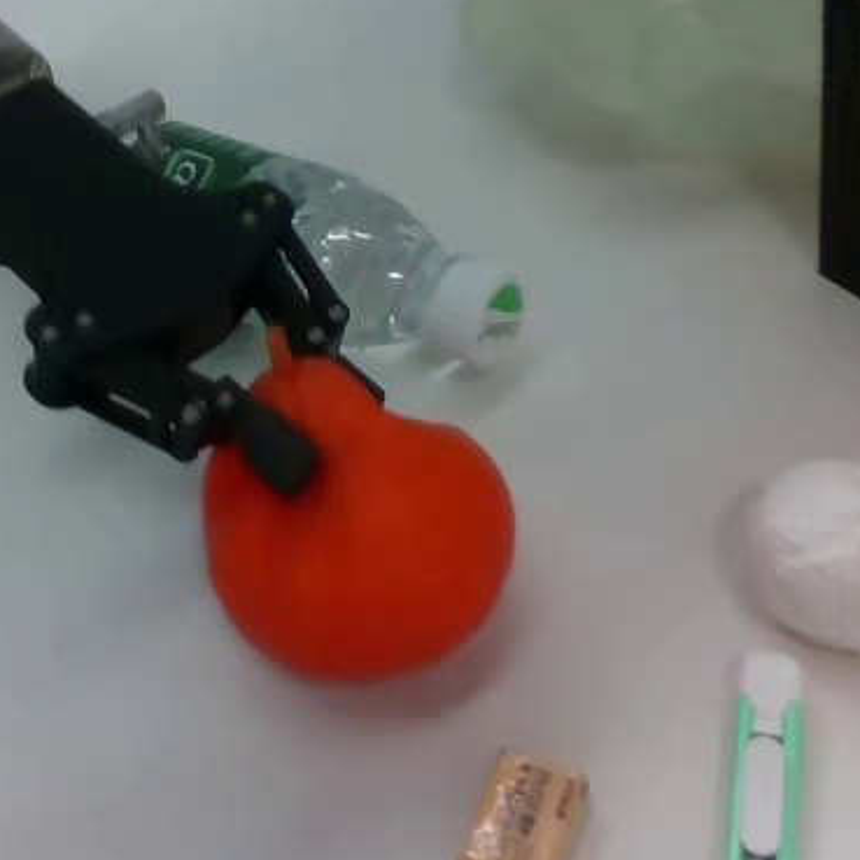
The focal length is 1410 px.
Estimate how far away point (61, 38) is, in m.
0.708
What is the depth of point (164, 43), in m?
0.680
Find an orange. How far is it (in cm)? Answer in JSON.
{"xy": [367, 548], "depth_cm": 32.8}
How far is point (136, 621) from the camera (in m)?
0.431
